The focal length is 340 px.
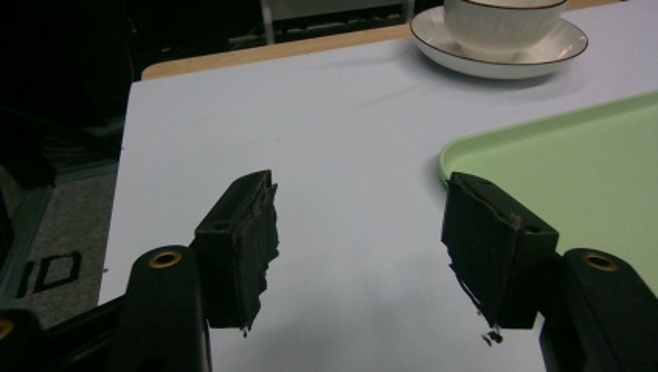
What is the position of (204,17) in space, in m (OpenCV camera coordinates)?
(-0.567, -0.764, 1.516)

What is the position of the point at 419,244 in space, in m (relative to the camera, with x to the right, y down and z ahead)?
(0.055, 0.035, 0.205)

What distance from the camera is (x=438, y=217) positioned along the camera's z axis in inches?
8.66

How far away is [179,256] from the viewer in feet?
0.229

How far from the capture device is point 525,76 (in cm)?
32.5

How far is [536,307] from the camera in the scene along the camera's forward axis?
0.252ft

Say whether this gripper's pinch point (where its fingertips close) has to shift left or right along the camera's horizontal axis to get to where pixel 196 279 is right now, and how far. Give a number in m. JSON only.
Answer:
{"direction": "left", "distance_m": 0.035}

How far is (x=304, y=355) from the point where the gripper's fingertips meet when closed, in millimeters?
89

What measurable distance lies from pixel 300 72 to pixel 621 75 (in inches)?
13.54

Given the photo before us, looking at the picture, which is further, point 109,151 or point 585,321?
point 109,151

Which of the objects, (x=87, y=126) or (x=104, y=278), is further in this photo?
(x=87, y=126)

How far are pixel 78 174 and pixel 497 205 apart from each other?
152.7 centimetres

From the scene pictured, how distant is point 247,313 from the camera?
0.079 metres

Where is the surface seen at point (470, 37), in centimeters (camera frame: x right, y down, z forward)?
(14.1, -14.8, 33.4)

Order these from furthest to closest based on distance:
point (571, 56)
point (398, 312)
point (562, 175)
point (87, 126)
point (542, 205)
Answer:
1. point (87, 126)
2. point (571, 56)
3. point (562, 175)
4. point (542, 205)
5. point (398, 312)

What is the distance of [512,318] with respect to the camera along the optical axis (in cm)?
7.8

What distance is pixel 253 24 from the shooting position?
2002 millimetres

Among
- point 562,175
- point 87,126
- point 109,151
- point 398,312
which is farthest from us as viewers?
point 87,126

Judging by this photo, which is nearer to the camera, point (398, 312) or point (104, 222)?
point (398, 312)

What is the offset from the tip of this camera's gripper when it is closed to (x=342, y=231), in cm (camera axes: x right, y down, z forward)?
(-0.1, 2.1, 10.0)

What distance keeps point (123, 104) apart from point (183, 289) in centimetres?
160.4

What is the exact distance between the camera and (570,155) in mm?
256

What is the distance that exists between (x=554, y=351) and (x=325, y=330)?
118 millimetres

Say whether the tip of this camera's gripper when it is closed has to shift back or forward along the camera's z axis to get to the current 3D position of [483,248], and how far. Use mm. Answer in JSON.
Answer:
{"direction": "back", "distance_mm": 29}

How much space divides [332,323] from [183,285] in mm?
124

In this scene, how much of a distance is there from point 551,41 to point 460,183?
37.6cm

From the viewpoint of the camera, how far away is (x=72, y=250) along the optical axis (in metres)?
1.006
